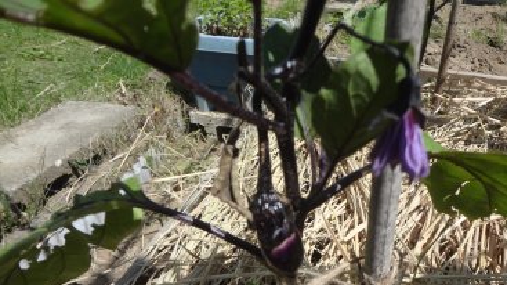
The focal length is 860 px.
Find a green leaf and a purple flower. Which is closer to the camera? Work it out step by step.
Green leaf: pixel (499, 194), depth ≈ 76.2 cm
Purple flower: pixel (402, 148), depth ≈ 56.4 cm
Comparison: 56.4 < 76.2
Closer: purple flower
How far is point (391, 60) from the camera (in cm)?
56.3
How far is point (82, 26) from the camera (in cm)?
56.0
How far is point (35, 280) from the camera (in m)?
0.77
